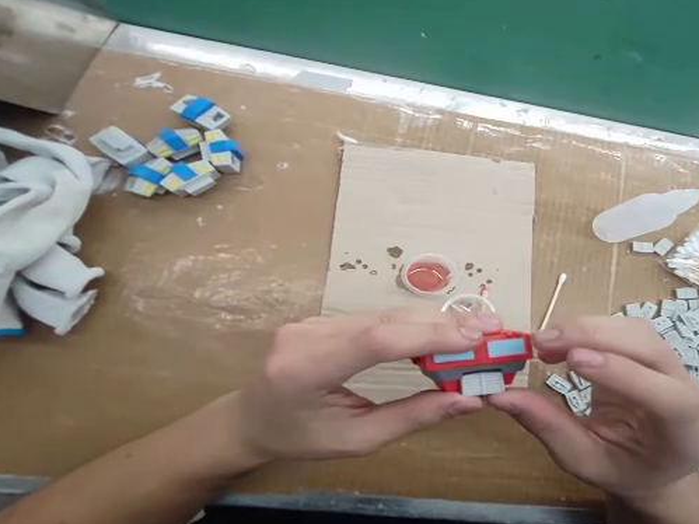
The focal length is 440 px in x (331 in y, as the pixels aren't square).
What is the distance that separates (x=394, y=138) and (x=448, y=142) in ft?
0.148

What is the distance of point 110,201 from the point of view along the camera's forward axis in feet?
1.165

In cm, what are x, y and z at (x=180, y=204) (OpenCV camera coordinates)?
(-11.7, -5.6, 35.1)

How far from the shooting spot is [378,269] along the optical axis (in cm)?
32.9

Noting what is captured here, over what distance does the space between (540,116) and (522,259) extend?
0.573 ft

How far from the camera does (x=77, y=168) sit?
1.069ft

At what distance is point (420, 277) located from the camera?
0.322m

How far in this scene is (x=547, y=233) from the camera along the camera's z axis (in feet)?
1.080

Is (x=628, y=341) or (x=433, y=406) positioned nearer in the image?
(x=628, y=341)

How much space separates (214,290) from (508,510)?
0.289m

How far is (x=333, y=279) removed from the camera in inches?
13.04

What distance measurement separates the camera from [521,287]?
0.319 metres

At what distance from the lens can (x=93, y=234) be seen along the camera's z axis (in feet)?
1.152

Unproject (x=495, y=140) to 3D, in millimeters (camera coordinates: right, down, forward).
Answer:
(124, -137, 350)

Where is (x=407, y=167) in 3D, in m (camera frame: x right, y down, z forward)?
(0.048, -0.099, 0.343)

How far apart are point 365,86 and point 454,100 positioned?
77 mm

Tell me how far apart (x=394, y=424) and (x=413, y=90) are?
1.117 ft

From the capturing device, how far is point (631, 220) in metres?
0.288

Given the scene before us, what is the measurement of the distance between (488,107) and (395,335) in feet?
1.010
